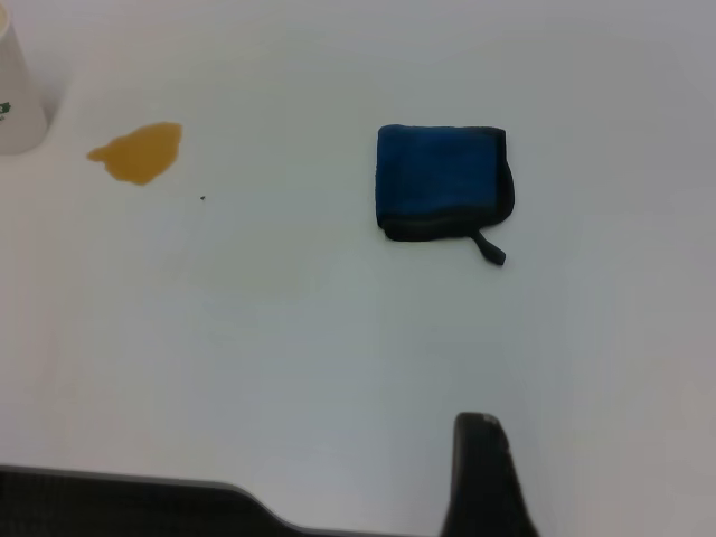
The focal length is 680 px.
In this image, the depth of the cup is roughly 60.3 centimetres.
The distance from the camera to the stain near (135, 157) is 61.9 centimetres.
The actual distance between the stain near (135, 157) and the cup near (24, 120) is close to 9.8 centimetres.
